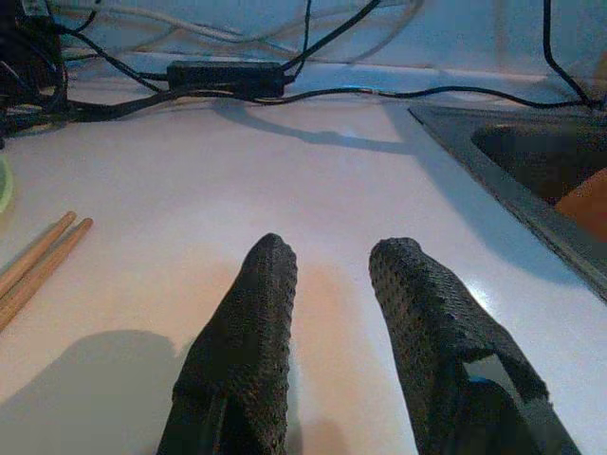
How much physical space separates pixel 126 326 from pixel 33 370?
28 millimetres

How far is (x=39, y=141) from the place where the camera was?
11.50 inches

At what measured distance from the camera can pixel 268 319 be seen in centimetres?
6.8

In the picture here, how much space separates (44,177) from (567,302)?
291mm

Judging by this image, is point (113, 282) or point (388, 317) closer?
point (388, 317)

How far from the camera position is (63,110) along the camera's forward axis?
12.77 inches

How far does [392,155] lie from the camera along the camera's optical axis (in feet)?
1.006

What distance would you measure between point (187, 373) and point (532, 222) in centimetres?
21.0

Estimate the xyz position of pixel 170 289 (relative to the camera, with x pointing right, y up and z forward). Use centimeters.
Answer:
(-5.5, -2.4, 15.2)

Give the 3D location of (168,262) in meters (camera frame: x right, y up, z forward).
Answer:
(-0.061, -0.015, 0.168)

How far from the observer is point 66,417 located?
104mm

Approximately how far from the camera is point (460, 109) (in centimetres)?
45.0

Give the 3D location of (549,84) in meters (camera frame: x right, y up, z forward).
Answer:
(0.318, 0.189, 0.495)

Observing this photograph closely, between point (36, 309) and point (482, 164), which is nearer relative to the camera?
point (36, 309)

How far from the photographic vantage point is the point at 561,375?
127 mm

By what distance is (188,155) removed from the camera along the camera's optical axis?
0.923ft

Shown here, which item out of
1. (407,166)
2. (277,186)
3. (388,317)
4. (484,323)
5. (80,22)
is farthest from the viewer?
(80,22)

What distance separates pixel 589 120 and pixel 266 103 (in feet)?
1.258

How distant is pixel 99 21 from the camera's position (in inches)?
17.73

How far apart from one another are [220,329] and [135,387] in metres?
0.065

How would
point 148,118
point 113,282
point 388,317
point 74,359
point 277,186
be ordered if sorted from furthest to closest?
point 148,118, point 277,186, point 113,282, point 74,359, point 388,317

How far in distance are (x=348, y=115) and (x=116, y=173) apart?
248 millimetres

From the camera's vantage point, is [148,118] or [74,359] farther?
[148,118]
